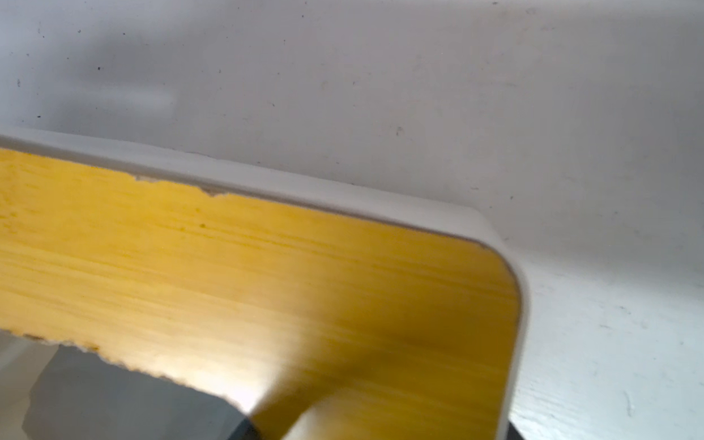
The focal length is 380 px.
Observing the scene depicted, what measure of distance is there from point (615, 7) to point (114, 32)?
0.930 feet

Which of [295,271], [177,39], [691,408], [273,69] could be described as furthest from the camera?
[177,39]

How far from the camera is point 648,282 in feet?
0.451

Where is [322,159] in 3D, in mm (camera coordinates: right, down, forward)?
(-14, -28, 195)

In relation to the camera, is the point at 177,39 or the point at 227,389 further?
the point at 177,39

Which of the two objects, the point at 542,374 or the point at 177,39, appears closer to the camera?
the point at 542,374

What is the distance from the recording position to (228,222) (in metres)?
0.076

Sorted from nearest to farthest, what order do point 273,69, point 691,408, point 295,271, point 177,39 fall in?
point 295,271, point 691,408, point 273,69, point 177,39

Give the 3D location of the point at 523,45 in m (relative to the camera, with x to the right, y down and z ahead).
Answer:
(0.070, -0.066, 0.151)

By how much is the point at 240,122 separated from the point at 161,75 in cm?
6.8

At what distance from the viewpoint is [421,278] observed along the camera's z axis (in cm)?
6.8

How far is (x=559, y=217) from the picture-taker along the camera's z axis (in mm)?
149

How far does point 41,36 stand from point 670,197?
0.397 m

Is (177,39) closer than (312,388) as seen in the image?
No

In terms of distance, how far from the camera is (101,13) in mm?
262

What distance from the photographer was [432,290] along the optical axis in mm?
68

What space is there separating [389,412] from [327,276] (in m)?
0.027

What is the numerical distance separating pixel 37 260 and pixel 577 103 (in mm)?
176

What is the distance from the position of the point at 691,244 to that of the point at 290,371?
5.76 inches

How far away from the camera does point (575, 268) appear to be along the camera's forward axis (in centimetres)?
14.8

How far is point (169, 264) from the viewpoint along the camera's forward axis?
0.081 m

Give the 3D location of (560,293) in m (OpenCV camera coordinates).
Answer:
(0.085, 0.028, 0.151)

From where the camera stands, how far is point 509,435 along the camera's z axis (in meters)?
0.083
